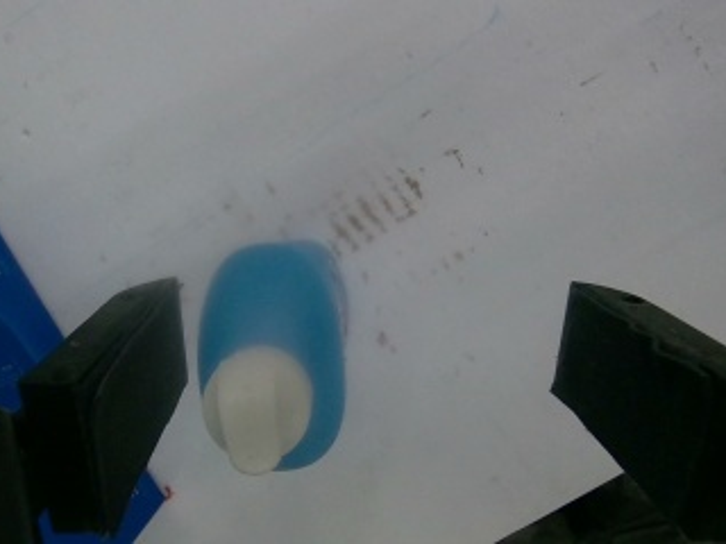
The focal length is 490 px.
Given 9cm, is the blue bottle located at (x=277, y=350) nearer the camera than that?
A: Yes B: No
Answer:
B: No
Can you tell if pixel (x=359, y=298) is more than 20cm away from the camera?
A: No B: Yes
Answer:
B: Yes
The white cap located at (x=257, y=409) and pixel (x=595, y=168): which is further from the camera?
A: the white cap located at (x=257, y=409) B: pixel (x=595, y=168)
Answer:
B: pixel (x=595, y=168)
Distance of pixel (x=5, y=139) from camera < 70cm?
A: No B: Yes
Answer:
B: Yes
What's the distance from my viewpoint to pixel (x=597, y=198)?
A: 48.5cm B: 16.0cm C: 23.1cm D: 33.5cm
Answer:
D: 33.5cm
Give me the depth of pixel (x=609, y=506).
A: 14.3cm B: 35.8cm C: 22.6cm
Answer:
B: 35.8cm
